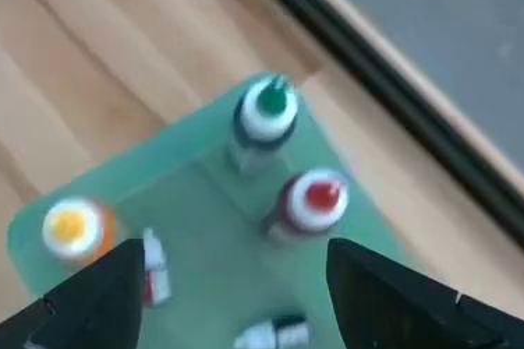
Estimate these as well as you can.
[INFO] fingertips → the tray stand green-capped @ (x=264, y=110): 14 centimeters
